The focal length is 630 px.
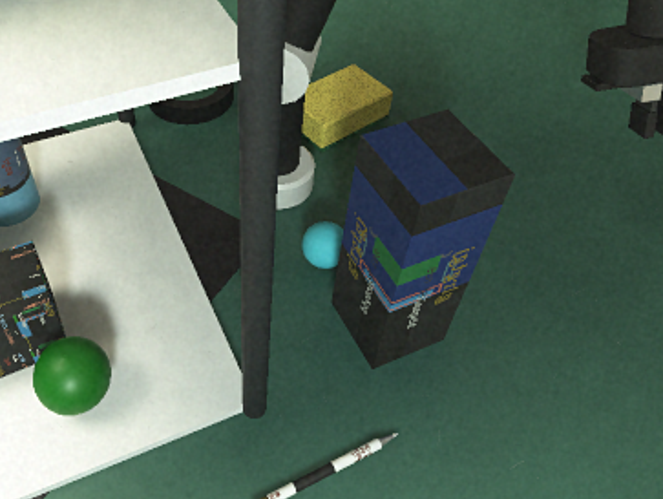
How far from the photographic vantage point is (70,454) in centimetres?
45.1

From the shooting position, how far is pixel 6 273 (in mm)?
454

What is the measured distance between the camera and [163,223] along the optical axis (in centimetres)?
59.1

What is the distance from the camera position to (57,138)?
2.129 feet

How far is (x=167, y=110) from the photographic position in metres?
0.683

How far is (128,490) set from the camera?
0.451 metres

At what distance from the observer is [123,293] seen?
1.766 ft

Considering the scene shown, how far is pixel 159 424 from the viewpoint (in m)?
0.473

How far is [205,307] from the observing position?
539 millimetres
